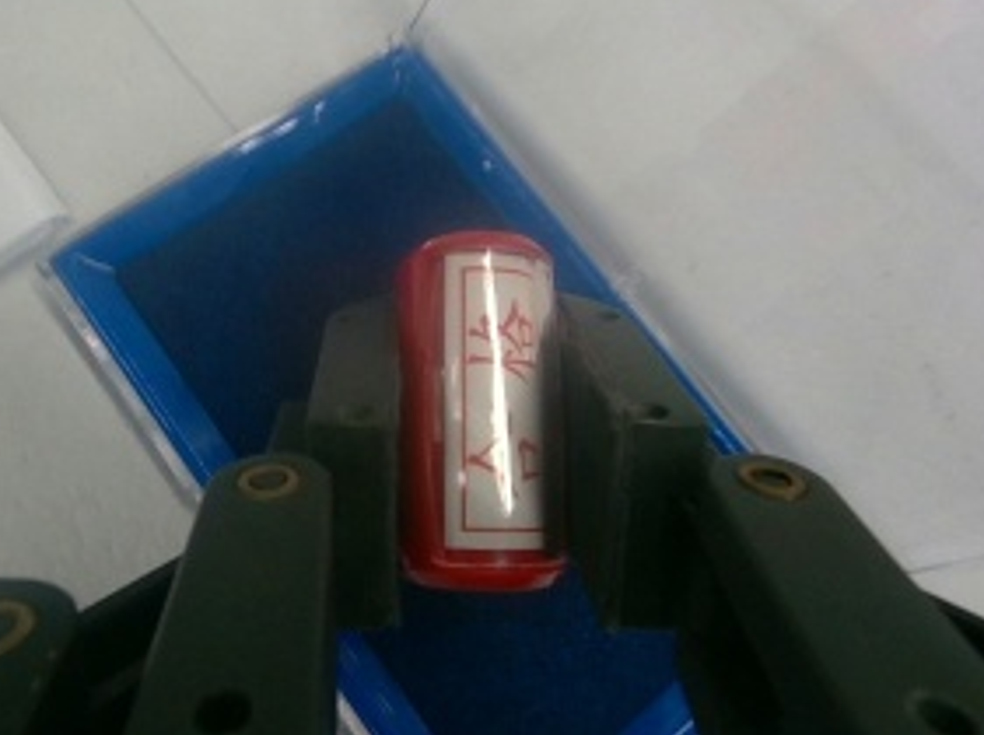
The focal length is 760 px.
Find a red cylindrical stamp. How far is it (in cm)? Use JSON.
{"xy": [474, 281], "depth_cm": 9.5}
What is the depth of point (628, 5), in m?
0.18
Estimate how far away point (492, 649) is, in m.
0.13
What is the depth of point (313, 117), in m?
0.15
